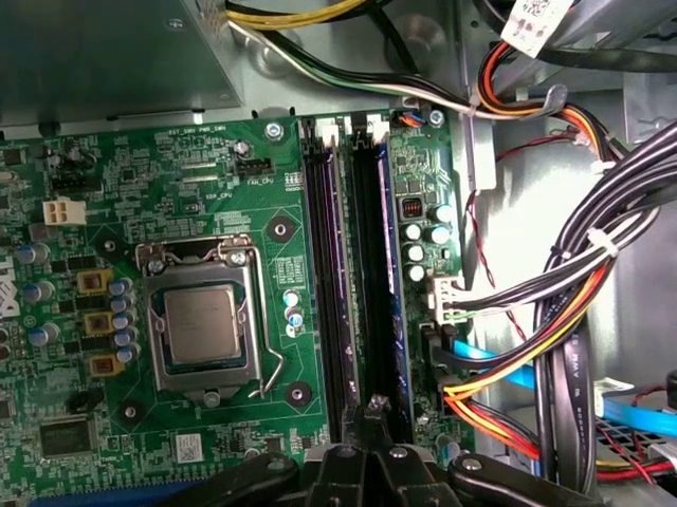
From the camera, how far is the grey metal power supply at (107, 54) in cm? 13
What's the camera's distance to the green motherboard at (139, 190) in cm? 18
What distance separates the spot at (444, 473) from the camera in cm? 10
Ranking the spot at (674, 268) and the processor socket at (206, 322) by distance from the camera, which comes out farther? spot at (674, 268)
